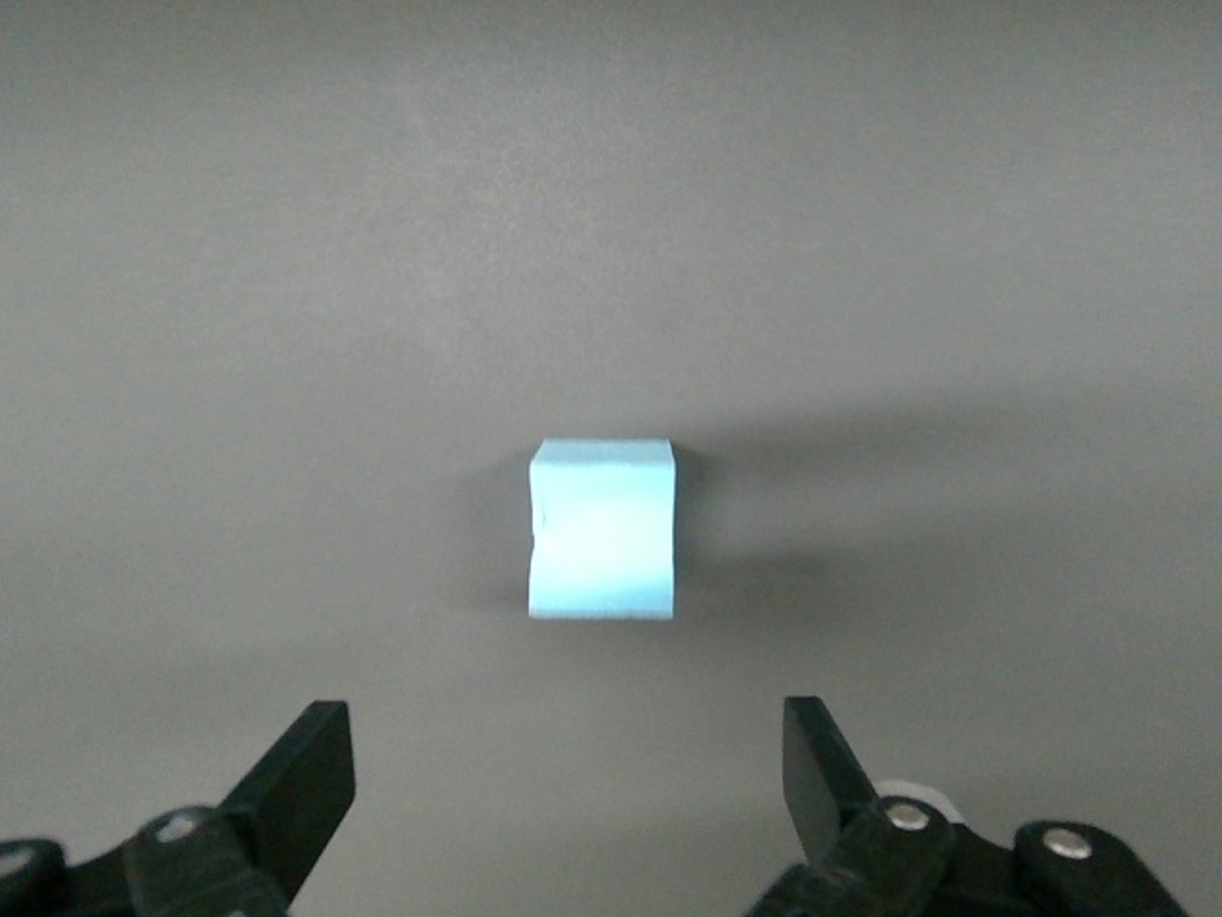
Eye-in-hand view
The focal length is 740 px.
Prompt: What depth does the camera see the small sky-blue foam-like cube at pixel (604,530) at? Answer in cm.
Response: 28.7 cm

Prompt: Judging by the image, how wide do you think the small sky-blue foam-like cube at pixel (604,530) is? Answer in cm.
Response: 5.6 cm

